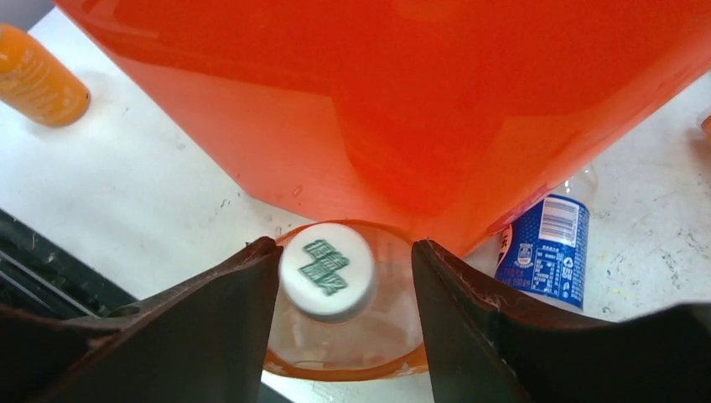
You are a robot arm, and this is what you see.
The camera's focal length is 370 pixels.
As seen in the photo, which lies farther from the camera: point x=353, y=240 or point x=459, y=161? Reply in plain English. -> That's point x=459, y=161.
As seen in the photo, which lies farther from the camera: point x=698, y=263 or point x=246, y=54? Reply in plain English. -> That's point x=698, y=263.
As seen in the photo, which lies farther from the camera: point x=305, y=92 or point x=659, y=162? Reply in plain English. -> That's point x=659, y=162.
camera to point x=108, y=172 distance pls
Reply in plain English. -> 36.4 centimeters.
